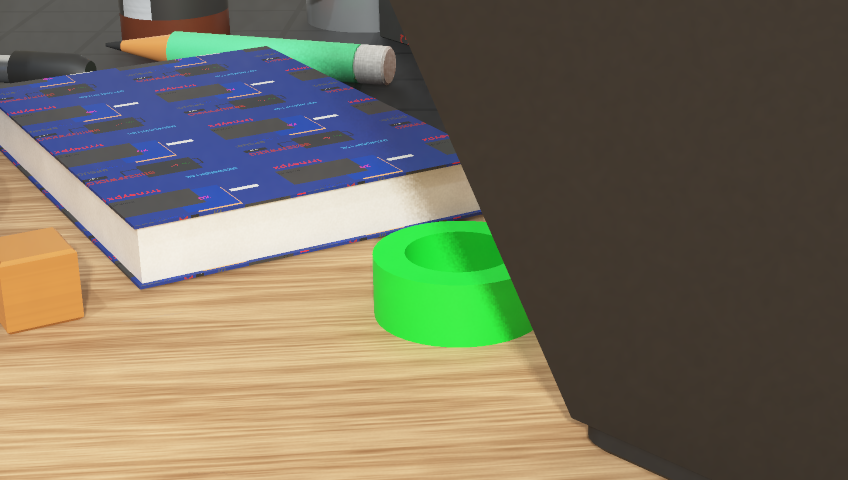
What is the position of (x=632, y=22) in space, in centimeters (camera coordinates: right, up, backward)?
(3.3, 3.5, -23.3)

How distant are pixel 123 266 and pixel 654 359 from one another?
0.703 ft

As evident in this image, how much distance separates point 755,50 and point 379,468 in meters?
0.17

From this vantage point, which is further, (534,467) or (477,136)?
(534,467)

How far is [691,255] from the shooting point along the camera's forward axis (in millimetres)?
268

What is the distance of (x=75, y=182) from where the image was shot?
0.50 m

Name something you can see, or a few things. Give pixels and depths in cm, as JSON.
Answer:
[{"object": "marker", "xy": [310, 53], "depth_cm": 66.5}, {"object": "plug", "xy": [41, 65], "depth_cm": 65.5}]

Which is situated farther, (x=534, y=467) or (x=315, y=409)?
(x=315, y=409)

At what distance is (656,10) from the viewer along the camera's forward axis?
8.93 inches

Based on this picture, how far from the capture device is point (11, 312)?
0.42 metres

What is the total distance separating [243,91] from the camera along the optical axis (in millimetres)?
581

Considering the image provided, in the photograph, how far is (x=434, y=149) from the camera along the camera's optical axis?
0.51 m

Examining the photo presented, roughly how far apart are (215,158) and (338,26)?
278 mm

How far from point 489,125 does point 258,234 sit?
0.19 m

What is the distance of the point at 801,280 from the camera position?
0.822 feet

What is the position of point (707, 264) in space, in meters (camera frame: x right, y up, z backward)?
(0.052, -0.004, -0.267)

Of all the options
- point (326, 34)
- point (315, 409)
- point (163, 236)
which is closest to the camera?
point (315, 409)

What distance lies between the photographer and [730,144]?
23.8 centimetres
